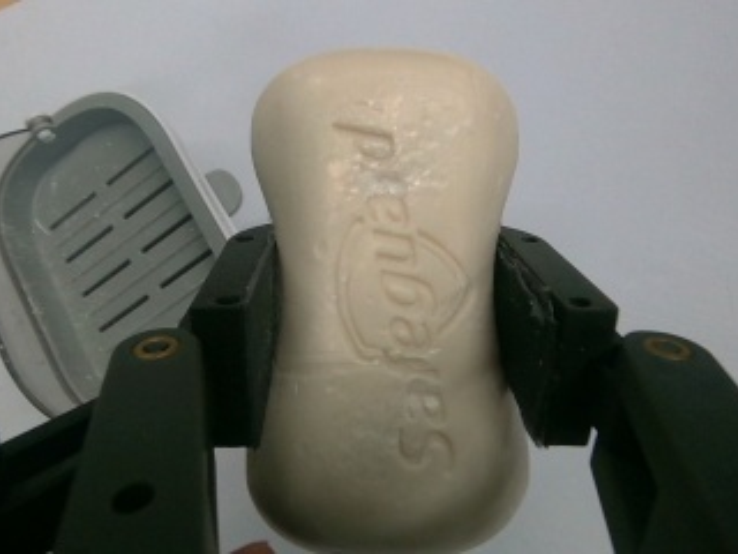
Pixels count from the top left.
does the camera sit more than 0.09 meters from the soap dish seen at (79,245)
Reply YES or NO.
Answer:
YES.
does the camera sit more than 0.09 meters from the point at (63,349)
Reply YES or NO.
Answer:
YES.
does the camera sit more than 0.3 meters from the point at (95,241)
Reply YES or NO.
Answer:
NO.
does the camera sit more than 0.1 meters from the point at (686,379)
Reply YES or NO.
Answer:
NO.
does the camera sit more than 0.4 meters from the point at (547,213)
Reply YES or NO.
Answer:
NO.
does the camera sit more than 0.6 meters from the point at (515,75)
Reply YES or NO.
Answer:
NO.
